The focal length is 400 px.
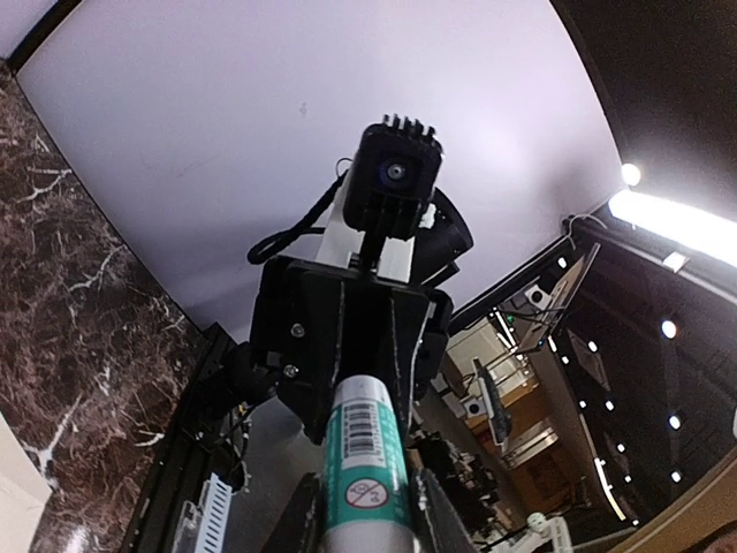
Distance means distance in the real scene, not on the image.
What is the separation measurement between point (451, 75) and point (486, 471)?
393.2 cm

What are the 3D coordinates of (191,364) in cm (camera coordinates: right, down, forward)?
(-27.6, 14.3, 60.5)

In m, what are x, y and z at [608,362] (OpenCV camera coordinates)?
(3.077, 1.037, 4.131)

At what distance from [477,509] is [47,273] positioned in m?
3.903

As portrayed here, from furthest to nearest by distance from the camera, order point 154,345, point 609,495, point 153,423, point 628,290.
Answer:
point 609,495, point 628,290, point 154,345, point 153,423

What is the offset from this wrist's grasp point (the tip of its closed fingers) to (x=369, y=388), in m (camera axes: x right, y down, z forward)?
(0.001, -0.019, 0.029)

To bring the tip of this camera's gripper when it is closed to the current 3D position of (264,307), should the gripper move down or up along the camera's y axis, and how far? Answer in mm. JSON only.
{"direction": "up", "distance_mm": 39}

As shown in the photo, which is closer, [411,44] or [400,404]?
[400,404]

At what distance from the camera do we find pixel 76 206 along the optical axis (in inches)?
20.88

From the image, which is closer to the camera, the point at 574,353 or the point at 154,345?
the point at 154,345

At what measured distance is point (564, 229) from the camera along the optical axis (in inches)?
30.23

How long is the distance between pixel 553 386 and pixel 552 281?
4842mm

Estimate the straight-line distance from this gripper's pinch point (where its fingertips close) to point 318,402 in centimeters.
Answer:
4.0

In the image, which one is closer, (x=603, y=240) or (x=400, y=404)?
(x=400, y=404)

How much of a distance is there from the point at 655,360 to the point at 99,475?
14.792 ft

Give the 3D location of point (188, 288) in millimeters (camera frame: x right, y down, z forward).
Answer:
(-338, 21, 734)

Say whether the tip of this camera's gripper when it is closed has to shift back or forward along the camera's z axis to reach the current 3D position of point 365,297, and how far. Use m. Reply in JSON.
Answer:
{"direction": "forward", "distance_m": 0.097}

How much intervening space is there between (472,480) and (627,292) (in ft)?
8.049

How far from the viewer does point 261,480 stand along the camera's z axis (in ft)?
1.849

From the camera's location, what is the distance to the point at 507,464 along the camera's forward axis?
4.332 m

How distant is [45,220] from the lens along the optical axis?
17.47 inches

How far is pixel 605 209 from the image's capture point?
736 millimetres

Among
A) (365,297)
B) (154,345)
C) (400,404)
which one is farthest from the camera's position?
(154,345)

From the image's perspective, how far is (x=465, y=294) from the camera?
0.794m

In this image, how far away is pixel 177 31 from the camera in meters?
0.575

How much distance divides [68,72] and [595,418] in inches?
235.69

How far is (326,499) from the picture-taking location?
3.29 inches
